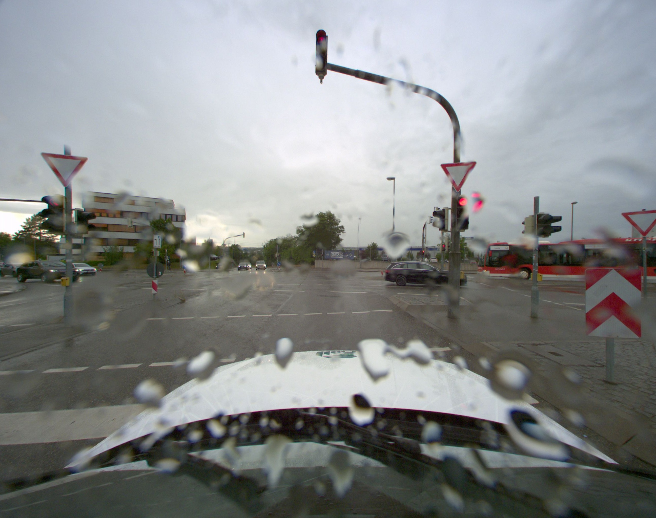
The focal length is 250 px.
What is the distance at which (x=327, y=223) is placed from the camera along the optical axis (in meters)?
48.3

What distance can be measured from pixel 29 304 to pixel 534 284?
635 inches

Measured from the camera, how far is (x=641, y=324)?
597 cm

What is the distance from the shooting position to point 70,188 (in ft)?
18.9

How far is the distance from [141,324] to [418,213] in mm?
9745

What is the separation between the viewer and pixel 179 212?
2432 inches

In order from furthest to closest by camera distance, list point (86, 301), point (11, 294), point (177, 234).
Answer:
point (177, 234) → point (11, 294) → point (86, 301)

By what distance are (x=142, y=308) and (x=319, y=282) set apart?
998 cm

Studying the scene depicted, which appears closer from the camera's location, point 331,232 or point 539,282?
point 539,282

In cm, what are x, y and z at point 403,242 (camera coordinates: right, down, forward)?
(568, -118, 1965)

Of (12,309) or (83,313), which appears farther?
(12,309)

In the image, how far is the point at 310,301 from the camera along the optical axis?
893cm

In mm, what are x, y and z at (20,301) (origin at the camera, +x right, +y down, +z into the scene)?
(-13215, 1834, 10400)

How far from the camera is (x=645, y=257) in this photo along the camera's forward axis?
1734 centimetres

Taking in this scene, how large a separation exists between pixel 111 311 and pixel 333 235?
1668 inches

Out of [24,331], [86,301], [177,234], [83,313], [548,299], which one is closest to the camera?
[548,299]

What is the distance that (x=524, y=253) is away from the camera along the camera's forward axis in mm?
21033

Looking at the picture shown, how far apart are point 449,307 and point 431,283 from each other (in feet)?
26.8

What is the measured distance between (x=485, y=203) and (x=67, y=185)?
33.0 ft

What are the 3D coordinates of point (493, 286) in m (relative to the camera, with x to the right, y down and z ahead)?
(9.75, 1.70, 14.83)

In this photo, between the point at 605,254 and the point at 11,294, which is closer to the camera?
the point at 11,294

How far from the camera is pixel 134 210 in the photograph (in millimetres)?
57303

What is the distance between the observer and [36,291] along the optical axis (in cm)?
1378
